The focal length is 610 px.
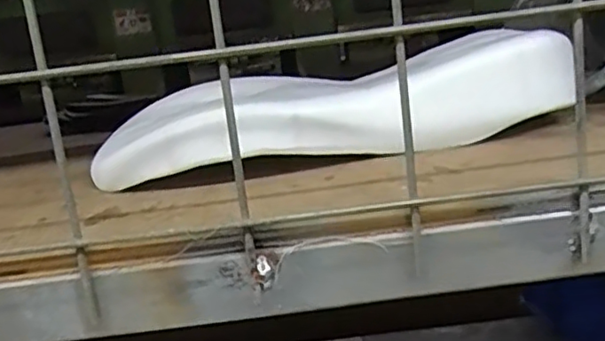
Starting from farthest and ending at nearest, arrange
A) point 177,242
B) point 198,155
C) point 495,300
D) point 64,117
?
point 495,300
point 64,117
point 198,155
point 177,242

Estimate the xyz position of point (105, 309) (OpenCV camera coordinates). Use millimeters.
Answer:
(-82, 57, 253)

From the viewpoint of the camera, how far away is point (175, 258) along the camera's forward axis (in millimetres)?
250

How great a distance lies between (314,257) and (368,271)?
2.3cm

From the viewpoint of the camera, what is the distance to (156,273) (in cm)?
25.1

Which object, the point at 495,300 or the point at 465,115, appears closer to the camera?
the point at 465,115

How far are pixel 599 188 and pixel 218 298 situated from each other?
6.30 inches

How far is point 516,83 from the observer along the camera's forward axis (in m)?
0.337

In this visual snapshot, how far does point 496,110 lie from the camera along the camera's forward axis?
335 millimetres

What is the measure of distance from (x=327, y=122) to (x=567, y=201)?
0.420ft

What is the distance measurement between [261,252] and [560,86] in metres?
0.213

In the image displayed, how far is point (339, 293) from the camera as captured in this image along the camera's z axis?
25.4 cm

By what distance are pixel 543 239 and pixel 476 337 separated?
28.10 inches

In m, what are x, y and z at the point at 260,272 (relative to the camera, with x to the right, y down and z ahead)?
(-0.017, 0.041, 0.247)

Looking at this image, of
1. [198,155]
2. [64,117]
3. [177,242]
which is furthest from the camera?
[64,117]

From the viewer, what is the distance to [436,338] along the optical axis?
94.3cm

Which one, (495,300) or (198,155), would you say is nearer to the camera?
(198,155)

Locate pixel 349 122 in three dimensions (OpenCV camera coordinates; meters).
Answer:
(0.025, -0.025, 0.327)

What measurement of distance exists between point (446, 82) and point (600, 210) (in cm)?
11.7

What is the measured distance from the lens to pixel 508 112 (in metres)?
0.337

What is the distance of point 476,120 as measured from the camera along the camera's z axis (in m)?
0.334

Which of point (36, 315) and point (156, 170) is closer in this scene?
point (36, 315)

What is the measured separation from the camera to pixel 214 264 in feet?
0.821
